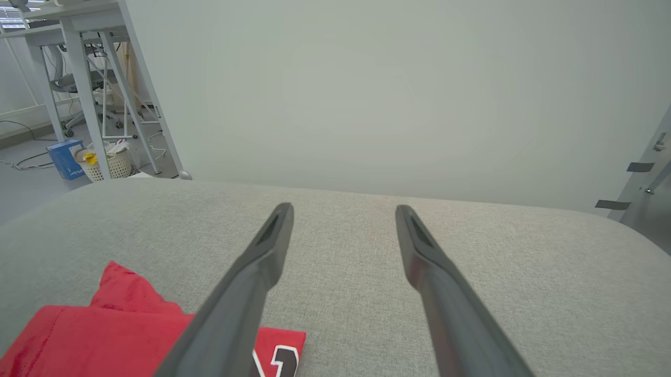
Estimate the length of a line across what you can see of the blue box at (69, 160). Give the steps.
True size: about 19.6 cm
Opposite edges: (63, 141), (75, 178)
Size in the image = sqrt((75 - 63)^2 + (178 - 141)^2) = 39 px
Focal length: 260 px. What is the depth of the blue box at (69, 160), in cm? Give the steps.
Depth = focal length * true size / size in the image = 260 * 19.6 / 39 = 130.7 cm
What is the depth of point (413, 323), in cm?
22.2
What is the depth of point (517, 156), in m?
0.501
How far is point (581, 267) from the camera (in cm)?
28.2
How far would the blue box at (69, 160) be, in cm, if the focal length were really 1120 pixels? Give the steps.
Depth = focal length * true size / size in the image = 1120 * 19.6 / 39 = 562.9 cm
